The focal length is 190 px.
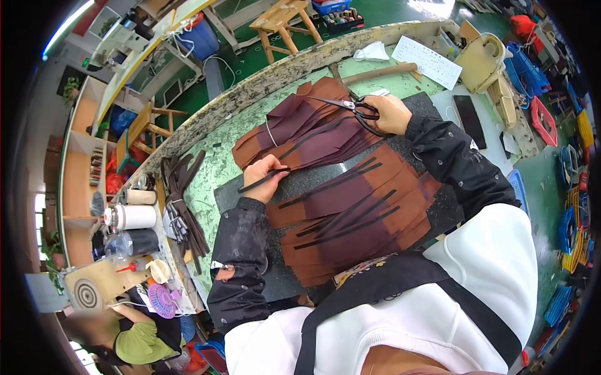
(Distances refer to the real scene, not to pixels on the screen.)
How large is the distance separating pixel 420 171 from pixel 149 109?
1.69 metres

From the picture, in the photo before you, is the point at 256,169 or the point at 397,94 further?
the point at 397,94

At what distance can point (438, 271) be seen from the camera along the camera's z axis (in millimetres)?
203

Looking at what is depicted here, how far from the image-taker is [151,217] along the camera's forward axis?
53.6 centimetres

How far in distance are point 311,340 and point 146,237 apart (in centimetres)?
62.4

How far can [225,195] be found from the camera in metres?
0.47

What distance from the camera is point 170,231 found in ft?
1.62

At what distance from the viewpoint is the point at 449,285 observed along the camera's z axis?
0.562ft

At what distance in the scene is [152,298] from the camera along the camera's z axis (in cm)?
37.9

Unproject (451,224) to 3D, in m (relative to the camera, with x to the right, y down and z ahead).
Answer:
(0.344, 0.085, 0.362)

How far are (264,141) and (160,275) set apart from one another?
0.56 m

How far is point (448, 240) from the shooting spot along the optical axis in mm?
228

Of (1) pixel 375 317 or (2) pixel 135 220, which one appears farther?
(2) pixel 135 220

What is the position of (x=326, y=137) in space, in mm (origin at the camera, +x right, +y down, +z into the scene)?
(41, -110, 407)

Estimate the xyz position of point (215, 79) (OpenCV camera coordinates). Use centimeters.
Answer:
(-70.3, -83.9, 117.5)

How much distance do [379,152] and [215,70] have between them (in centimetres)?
145.1

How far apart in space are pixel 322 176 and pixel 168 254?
57.7 centimetres

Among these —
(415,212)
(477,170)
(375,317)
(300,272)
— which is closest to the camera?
(375,317)

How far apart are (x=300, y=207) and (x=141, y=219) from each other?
0.59 m

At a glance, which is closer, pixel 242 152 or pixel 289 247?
pixel 289 247

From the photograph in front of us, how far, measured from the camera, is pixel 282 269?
43.2 cm

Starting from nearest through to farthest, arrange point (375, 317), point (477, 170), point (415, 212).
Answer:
point (375, 317) → point (477, 170) → point (415, 212)

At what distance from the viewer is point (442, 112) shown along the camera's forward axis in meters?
0.38
